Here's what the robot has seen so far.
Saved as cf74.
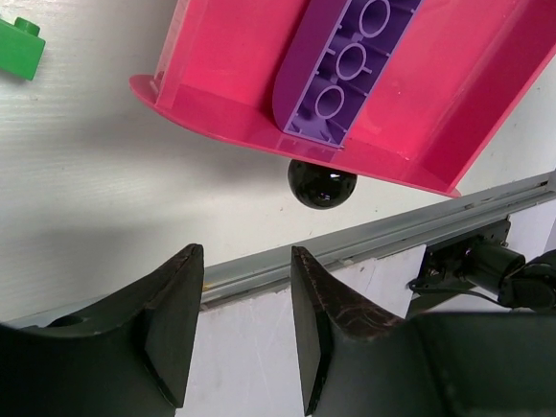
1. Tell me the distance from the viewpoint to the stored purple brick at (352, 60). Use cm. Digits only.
14.2
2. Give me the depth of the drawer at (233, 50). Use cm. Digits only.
13.6
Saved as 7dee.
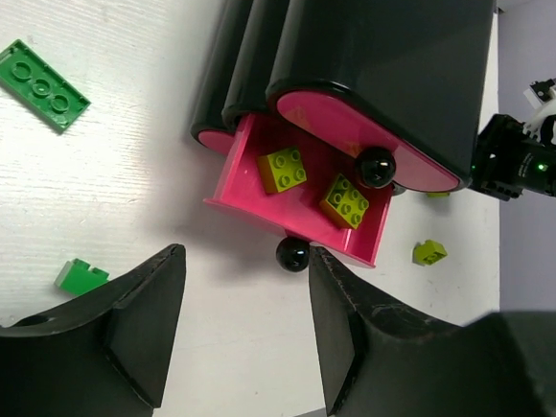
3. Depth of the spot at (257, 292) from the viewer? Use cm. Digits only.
39.6
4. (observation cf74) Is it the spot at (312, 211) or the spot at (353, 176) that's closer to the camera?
spot at (353, 176)
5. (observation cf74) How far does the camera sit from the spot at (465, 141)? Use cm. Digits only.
20.5
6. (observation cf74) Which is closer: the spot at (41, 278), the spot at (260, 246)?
spot at (41, 278)
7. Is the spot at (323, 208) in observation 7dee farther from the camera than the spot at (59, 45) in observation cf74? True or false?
true
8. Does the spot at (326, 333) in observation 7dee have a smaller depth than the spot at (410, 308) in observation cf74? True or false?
true
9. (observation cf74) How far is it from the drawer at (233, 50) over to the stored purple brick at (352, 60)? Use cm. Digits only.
4.5
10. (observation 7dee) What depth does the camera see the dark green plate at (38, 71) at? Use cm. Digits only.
27.4
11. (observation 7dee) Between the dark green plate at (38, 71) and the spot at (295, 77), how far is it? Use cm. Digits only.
19.9
